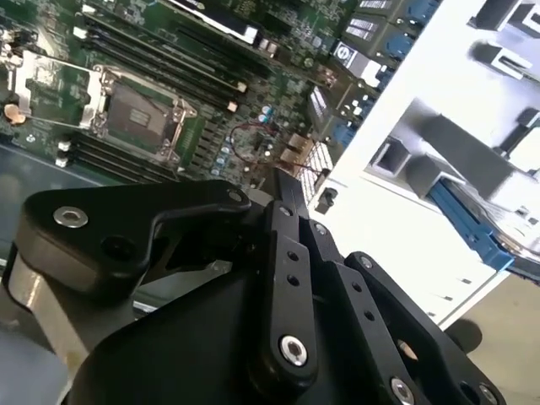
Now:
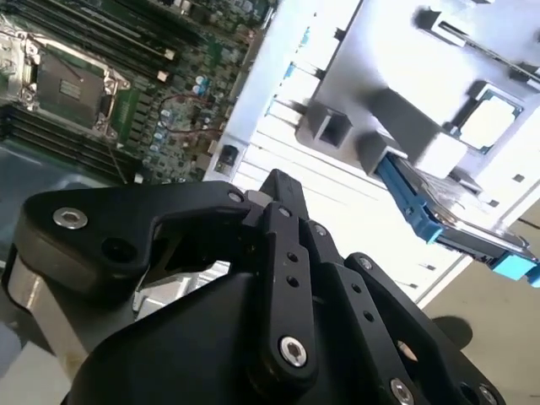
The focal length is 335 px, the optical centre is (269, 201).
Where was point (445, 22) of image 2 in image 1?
[505, 57]
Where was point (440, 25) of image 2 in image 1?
[500, 60]
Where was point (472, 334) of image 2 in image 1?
[481, 337]
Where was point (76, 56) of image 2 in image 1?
[147, 87]
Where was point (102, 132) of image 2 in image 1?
[165, 157]
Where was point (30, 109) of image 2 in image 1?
[99, 135]
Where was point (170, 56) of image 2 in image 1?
[242, 89]
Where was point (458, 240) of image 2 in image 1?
[525, 268]
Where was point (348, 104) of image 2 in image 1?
[402, 131]
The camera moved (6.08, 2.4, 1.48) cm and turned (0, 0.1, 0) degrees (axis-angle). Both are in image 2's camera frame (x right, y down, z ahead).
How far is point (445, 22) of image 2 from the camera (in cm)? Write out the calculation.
Same point in image 1: (505, 57)
Lens distortion: small
With the camera's turn undone = (505, 57) rotated by (0, -0.1, 0) degrees = (504, 57)
Parallax in x = 504 - 445 = 59 px
Pixels from centre = 504 - 269 = 235 px
Depth = (focal length * move right - pixels from centre * move ahead) / parallax = (335 * 6.08 - 235 * 1.48) / 59 = (2036.8 - 347.8) / 59 = 1689 / 59 = 28.6 cm
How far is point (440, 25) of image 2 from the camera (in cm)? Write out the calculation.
Same point in image 1: (500, 60)
Lens distortion: small
With the camera's turn undone = (500, 60) rotated by (0, -0.1, 0) degrees = (499, 60)
Parallax in x = 499 - 440 = 59 px
Pixels from centre = 499 - 269 = 230 px
Depth = (focal length * move right - pixels from centre * move ahead) / parallax = (335 * 6.08 - 230 * 1.48) / 59 = (2036.8 - 340.4) / 59 = 1696.4 / 59 = 28.8 cm
